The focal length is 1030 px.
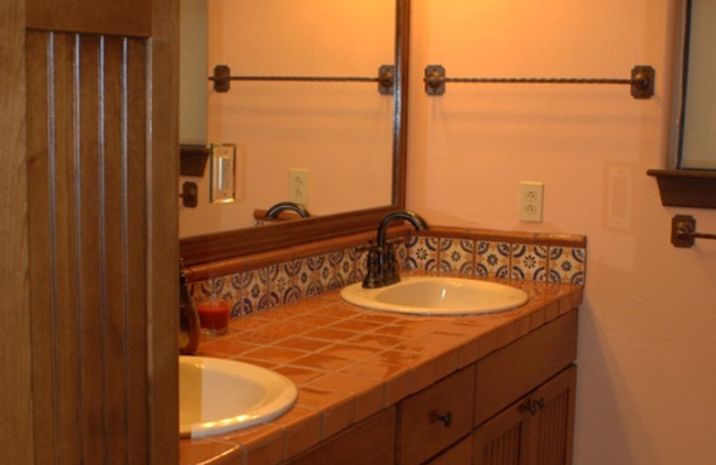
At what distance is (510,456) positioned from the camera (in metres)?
2.26

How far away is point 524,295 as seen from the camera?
234cm

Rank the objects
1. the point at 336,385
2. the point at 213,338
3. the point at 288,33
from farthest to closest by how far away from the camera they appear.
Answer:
the point at 288,33 > the point at 213,338 > the point at 336,385

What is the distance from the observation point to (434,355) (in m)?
1.83

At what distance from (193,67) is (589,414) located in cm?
133

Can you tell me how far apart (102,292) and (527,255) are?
1828 millimetres

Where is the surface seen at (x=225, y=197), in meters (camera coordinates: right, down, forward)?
(-0.27, -0.07, 2.08)

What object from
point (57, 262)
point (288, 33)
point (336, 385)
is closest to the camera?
point (57, 262)

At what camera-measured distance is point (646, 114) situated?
2.44 meters

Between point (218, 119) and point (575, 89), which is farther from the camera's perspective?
point (575, 89)

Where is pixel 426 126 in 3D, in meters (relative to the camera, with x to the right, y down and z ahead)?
(0.18, -0.28, 2.71)

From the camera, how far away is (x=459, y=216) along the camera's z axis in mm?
2702

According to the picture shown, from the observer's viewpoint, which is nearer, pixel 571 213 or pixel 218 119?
pixel 218 119

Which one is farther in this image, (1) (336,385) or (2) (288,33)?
(2) (288,33)

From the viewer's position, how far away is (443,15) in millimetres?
2650

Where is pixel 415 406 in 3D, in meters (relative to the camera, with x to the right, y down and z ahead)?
(0.10, 0.30, 1.78)

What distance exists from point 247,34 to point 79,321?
4.42 ft

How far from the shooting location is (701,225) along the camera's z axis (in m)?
2.40

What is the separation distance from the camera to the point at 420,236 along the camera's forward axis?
9.00ft

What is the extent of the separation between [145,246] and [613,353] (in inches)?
72.2

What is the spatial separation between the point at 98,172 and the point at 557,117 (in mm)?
1830

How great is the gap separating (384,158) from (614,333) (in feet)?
2.36

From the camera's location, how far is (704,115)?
2.40 metres
